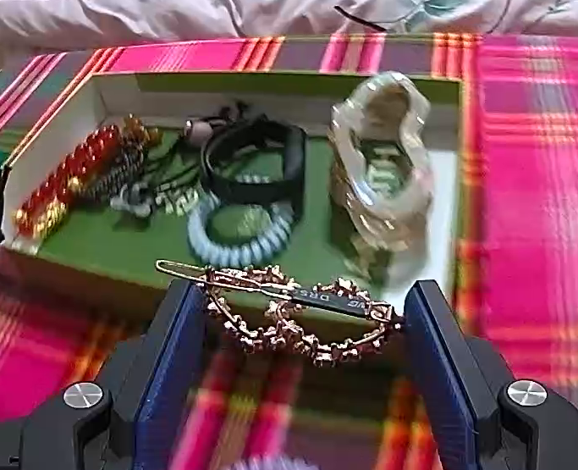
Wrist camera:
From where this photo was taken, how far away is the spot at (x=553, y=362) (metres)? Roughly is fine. 0.19 metres, roughly.
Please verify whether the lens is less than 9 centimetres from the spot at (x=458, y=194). No.
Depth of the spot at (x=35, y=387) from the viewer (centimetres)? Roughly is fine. Close to 22 centimetres.
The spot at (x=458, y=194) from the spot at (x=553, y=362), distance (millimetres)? Somewhere around 85 millimetres.
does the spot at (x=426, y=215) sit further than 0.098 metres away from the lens Yes.
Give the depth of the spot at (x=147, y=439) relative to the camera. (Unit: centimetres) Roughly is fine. Somewhere near 8 centimetres.
